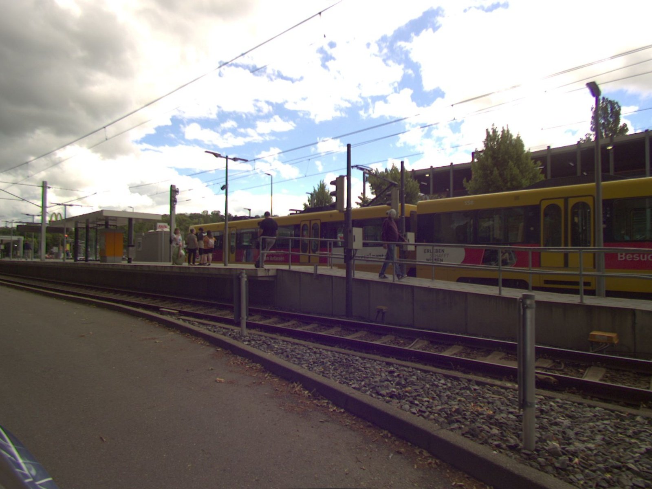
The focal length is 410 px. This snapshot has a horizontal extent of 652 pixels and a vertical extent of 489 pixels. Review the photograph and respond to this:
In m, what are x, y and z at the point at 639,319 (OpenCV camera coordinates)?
(4.77, 1.11, 6.10)

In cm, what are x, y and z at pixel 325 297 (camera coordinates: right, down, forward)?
(-1, 134, 1052)

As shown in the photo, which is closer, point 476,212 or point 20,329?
point 20,329

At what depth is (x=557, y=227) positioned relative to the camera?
14102 millimetres

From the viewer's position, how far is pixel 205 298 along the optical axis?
14417mm

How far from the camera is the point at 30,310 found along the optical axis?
10.9 metres

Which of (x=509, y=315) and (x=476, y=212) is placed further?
(x=476, y=212)

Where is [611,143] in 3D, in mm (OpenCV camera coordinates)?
(23509, -8103, 33079)

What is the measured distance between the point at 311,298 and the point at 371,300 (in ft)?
6.54

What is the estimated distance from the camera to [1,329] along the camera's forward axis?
8.17 metres

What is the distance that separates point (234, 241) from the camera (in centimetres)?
2436

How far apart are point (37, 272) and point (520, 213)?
105 ft

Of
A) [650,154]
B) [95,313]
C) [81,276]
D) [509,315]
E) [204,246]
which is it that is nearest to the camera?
[509,315]

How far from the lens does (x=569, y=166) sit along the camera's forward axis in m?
40.9

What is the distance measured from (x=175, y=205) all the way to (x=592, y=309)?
31.4 meters

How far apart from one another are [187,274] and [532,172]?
1008 inches

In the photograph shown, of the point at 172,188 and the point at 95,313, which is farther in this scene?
the point at 172,188

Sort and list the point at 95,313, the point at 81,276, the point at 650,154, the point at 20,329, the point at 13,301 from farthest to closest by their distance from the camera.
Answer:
the point at 650,154 → the point at 81,276 → the point at 13,301 → the point at 95,313 → the point at 20,329

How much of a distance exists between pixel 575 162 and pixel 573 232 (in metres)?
33.7

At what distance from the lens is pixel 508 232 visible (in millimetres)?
15267

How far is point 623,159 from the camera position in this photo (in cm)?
3861

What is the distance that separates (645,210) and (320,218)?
12.2 metres

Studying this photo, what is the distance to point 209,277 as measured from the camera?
1309 centimetres
